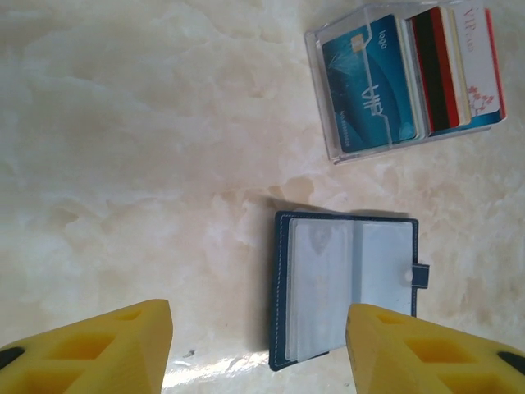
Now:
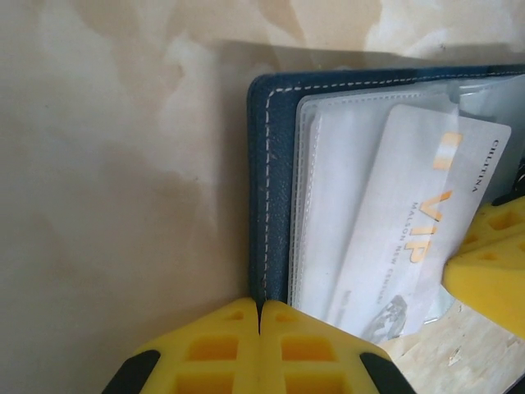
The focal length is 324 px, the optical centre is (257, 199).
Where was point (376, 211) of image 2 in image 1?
[318, 261]
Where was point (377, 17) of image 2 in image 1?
[313, 190]
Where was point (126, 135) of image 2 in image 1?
[229, 228]
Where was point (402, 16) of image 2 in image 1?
[323, 189]
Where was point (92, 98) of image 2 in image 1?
[222, 217]
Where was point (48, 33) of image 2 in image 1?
[214, 201]
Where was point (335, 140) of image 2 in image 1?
[296, 231]
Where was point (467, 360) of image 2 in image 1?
out of view
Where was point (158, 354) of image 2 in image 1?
on the gripper
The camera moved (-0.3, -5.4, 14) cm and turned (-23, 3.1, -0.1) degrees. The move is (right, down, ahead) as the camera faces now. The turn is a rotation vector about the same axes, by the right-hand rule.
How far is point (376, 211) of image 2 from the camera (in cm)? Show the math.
In image 1: (318, 261)
Lens distortion: small
Corrected for the turn = (318, 261) rotated by (23, -3.1, 0.1) degrees = (300, 129)
Shift in y = 129 - 211 = -82 px
Pixels from centre = 129 - 199 = -70 px
Depth = (focal length · move down - pixels from centre · move ahead) / shift = (324 · (-5.4) - (-70) · 14) / (-82) = (-1749.6 - (-980)) / (-82) = -769.6 / (-82) = 9.4 cm
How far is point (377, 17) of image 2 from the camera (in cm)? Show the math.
In image 1: (313, 190)
Lens distortion: small
Corrected for the turn = (313, 190) rotated by (23, -3.1, 0.1) degrees = (300, 51)
Shift in x = 300 - 377 = -77 px
Pixels from centre = 300 - 257 = 43 px
Depth = (focal length · move right - pixels from centre · move ahead) / shift = (324 · (-0.3) - 43 · 14) / (-77) = (-97.2 - 602) / (-77) = -699.2 / (-77) = 9.1 cm
